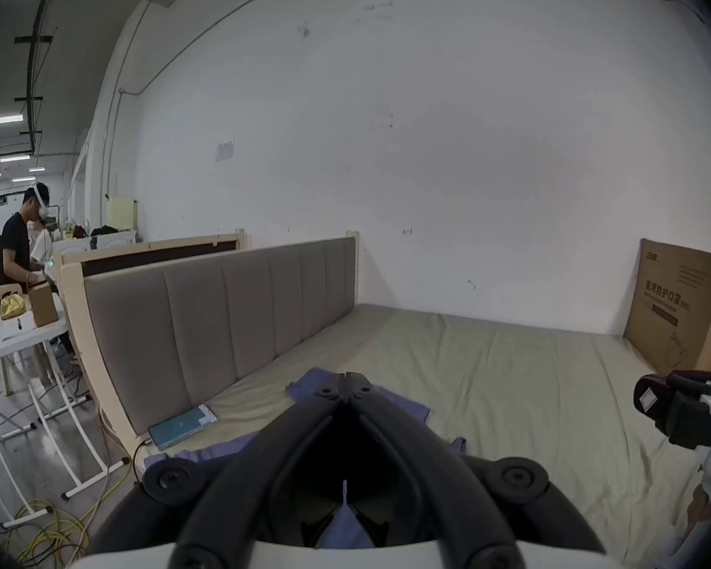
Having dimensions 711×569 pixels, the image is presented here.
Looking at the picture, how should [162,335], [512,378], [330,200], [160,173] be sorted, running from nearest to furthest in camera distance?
[162,335] → [512,378] → [330,200] → [160,173]

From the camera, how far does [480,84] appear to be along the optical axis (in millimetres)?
856

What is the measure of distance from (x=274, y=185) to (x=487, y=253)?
1.28 m

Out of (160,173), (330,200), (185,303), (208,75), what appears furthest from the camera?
(160,173)

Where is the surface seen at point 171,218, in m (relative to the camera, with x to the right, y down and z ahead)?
(-1.908, -0.669, 2.094)

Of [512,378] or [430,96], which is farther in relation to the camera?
[430,96]

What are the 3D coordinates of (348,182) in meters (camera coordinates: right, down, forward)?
(-0.036, -0.538, 1.260)

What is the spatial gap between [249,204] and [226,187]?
311mm

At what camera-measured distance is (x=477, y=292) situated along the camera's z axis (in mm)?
1118

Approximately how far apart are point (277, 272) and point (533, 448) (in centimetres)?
82.0

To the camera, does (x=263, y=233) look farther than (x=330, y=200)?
Yes

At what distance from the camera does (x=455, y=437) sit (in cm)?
45.8

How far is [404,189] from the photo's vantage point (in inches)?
45.40

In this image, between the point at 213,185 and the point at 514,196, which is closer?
the point at 514,196

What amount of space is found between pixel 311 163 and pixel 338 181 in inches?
8.55

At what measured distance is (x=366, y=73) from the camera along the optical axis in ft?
3.48

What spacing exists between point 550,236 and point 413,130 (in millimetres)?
823

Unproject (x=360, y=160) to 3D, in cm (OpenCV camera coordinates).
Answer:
(2.9, -64.6, 120.5)

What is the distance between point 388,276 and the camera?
4.230ft

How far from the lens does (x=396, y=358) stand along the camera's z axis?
79.4 centimetres

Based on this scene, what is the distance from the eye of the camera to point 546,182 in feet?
2.84

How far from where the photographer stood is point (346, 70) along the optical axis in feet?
3.59
